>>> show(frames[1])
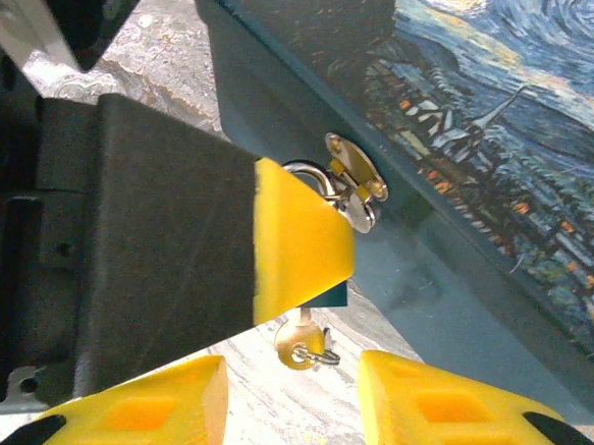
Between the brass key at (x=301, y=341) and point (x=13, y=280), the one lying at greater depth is the brass key at (x=301, y=341).
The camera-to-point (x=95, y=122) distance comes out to 7.9 centimeters.
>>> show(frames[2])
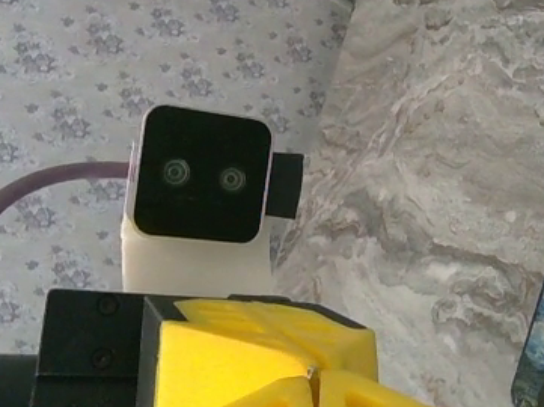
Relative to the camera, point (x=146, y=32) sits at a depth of 77.6 centimeters.
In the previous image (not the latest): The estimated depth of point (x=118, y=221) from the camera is 7.3 centimeters.
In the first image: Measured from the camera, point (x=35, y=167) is 7.9 centimeters away.
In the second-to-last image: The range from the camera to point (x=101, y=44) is 12.1 centimeters.
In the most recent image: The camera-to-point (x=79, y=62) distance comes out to 73.9 centimeters.
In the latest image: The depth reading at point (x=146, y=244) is 19.0 centimeters.
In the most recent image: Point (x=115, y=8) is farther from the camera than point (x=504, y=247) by 28.9 centimeters.
